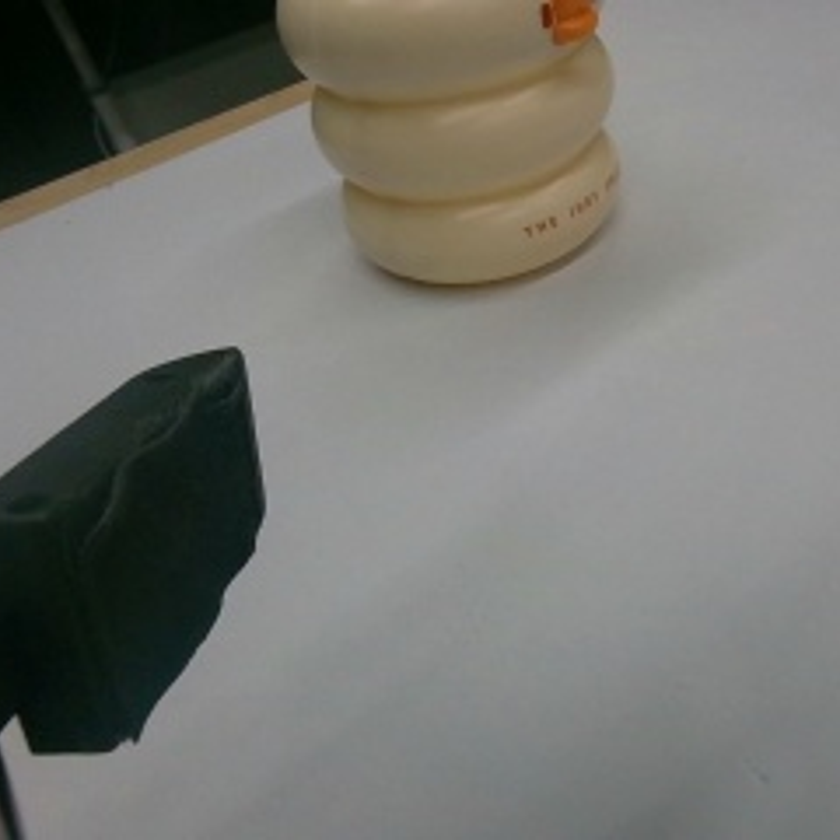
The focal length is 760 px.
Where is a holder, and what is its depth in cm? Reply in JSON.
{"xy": [470, 155], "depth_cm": 22.9}
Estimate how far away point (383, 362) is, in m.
0.243
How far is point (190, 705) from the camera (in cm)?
16.4
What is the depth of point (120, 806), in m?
0.150
